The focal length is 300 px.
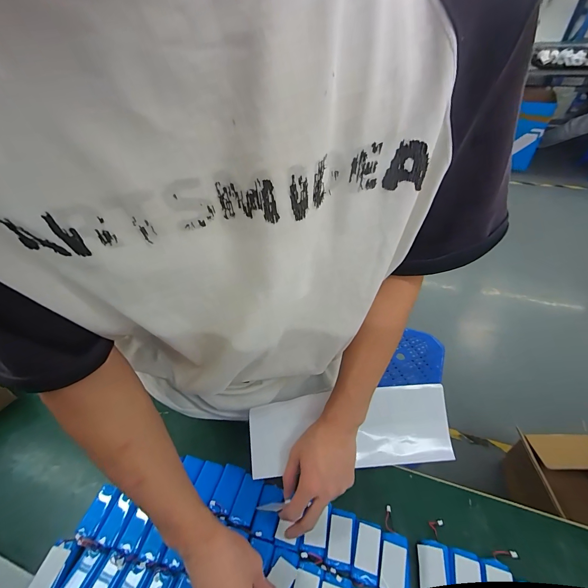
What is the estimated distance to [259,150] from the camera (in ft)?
0.576

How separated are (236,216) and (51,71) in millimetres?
111

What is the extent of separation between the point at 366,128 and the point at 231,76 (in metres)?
0.090

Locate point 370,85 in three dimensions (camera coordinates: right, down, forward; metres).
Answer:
(0.046, -0.123, 0.181)

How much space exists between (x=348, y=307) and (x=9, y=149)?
0.277 m

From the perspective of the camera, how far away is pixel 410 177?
229mm

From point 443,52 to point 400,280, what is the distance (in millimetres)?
224

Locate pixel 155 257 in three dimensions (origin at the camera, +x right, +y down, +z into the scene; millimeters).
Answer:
(-99, -26, 218)

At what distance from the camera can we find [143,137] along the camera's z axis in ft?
0.537

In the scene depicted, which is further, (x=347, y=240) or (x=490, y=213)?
(x=490, y=213)

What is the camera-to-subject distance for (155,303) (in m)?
0.255

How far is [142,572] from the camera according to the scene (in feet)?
1.360

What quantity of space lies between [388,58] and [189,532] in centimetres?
44.4

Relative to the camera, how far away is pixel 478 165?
0.888 feet

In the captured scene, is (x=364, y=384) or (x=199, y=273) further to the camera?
(x=364, y=384)

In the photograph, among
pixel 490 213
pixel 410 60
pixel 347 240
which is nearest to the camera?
pixel 410 60

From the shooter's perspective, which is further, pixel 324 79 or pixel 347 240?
pixel 347 240

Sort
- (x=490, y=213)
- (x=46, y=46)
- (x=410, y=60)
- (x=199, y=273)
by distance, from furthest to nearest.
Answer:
(x=490, y=213)
(x=199, y=273)
(x=410, y=60)
(x=46, y=46)

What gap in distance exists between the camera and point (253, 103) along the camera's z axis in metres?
0.161

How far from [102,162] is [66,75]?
38 mm

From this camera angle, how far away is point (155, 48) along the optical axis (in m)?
0.141

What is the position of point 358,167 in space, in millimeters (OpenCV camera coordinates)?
(46, -89, 215)

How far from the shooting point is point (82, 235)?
19.0 centimetres
